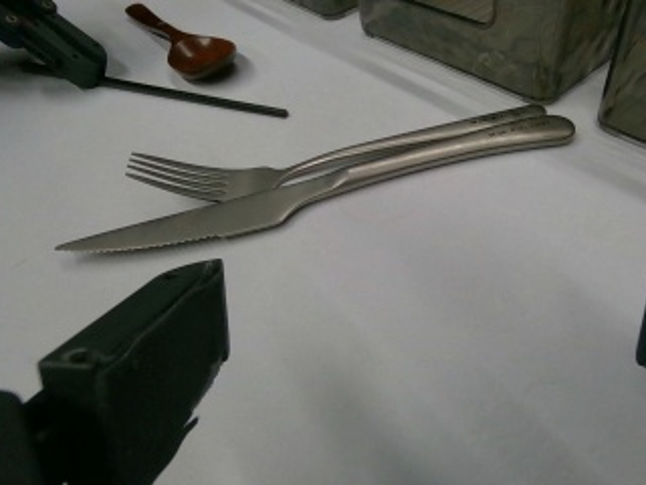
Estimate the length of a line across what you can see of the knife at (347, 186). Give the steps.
True size ~ 20.8 cm
Opposite edges: (106, 252), (572, 126)
Apparent size = sqrt((572 - 106)**2 + (252 - 126)**2) = 483 px
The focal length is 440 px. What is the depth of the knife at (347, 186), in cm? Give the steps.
Distance = focal length * true size / apparent size = 440 * 20.8 / 483 = 18.9 cm
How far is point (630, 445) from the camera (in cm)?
11.5
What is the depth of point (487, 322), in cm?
14.4
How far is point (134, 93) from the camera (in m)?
0.284
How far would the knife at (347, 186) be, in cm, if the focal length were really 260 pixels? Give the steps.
Distance = focal length * true size / apparent size = 260 * 20.8 / 483 = 11.2 cm
